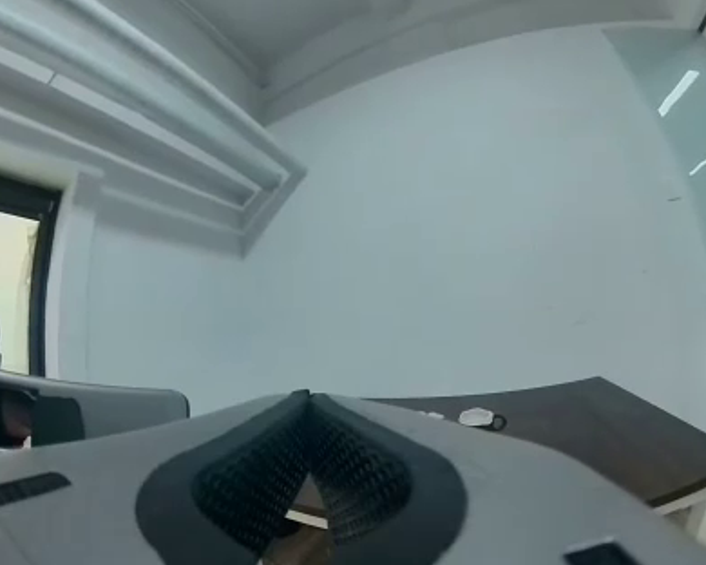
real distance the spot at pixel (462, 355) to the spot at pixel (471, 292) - 1 foot
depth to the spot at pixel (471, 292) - 4 feet
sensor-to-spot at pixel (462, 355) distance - 4 feet
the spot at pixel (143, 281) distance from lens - 4 feet
